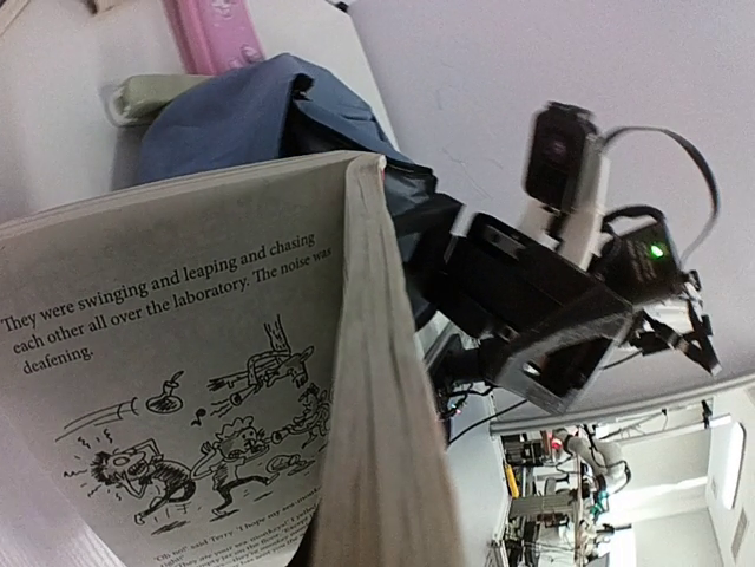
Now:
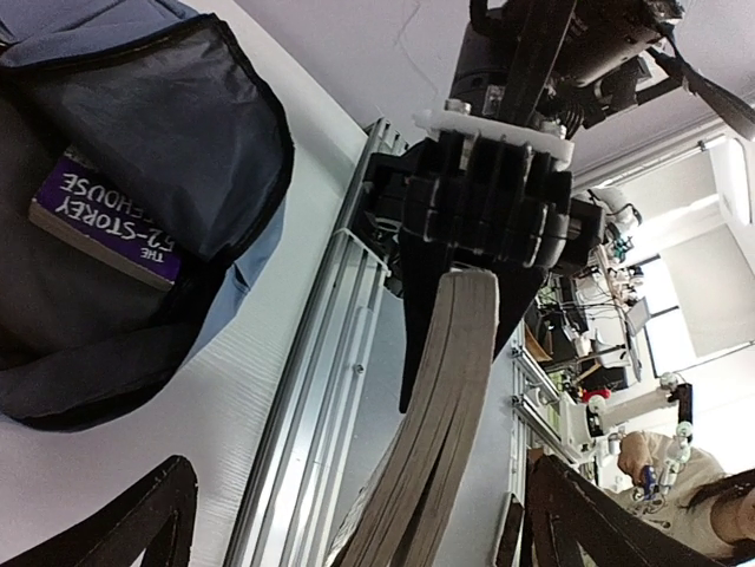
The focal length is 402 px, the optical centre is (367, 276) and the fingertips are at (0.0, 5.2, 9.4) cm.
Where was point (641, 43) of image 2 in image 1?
[675, 295]
